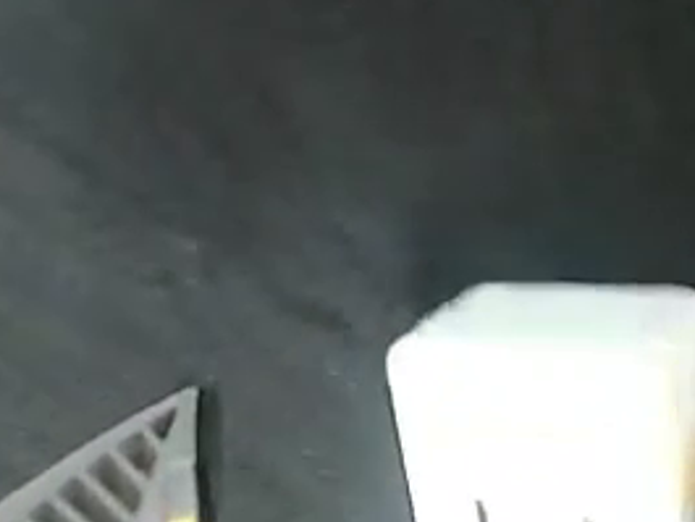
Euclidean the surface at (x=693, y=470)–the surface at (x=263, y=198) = 5.5 centimeters
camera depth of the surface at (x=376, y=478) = 14.6 centimeters
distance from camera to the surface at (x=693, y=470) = 11.7 centimeters
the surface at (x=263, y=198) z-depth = 13.8 centimeters
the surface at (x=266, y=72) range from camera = 13.4 centimeters
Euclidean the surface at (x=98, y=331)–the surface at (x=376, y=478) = 3.9 centimeters
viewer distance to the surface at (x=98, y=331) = 14.6 centimeters
